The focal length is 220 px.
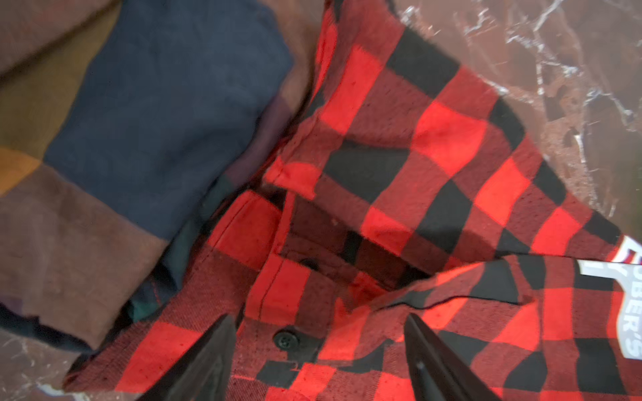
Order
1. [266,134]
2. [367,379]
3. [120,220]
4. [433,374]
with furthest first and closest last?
1. [367,379]
2. [266,134]
3. [120,220]
4. [433,374]

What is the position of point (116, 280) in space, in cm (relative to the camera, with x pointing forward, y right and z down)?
(9.2, -8.3, 3.1)

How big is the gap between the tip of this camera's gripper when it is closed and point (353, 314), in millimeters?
31

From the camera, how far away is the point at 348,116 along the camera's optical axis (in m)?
0.129

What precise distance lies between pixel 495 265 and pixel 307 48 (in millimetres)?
173

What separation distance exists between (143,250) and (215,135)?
5.6 centimetres

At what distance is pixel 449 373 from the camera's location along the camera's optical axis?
0.063m

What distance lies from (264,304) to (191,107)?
0.298 ft

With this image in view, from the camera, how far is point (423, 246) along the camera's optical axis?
0.490ft

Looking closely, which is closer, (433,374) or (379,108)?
(433,374)

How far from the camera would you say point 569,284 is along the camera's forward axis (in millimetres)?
198

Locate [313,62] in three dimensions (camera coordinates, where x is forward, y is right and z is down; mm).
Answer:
(136, -4, -78)

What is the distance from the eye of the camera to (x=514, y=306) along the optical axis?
15.0 cm

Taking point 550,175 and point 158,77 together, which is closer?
point 158,77

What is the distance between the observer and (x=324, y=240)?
0.446ft

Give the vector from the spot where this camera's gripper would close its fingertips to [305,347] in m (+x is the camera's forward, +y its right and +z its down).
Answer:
(0.021, -0.006, 0.020)

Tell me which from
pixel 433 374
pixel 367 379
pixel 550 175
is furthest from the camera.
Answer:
pixel 550 175

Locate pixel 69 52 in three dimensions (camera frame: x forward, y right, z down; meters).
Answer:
(0.095, -0.106, -0.058)

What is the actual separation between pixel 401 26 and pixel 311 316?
0.470 ft

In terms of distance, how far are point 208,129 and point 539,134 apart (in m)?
0.280

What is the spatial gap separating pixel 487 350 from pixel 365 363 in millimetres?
96

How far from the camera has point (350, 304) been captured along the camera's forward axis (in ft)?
0.427

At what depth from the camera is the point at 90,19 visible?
3.67 inches

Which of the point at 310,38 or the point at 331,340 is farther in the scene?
the point at 310,38

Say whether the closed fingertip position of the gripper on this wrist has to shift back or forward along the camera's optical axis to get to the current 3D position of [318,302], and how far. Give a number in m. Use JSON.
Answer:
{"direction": "forward", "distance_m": 0.024}

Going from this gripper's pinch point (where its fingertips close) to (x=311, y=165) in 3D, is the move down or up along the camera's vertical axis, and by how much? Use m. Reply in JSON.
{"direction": "up", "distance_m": 0.066}

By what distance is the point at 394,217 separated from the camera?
13.6 cm
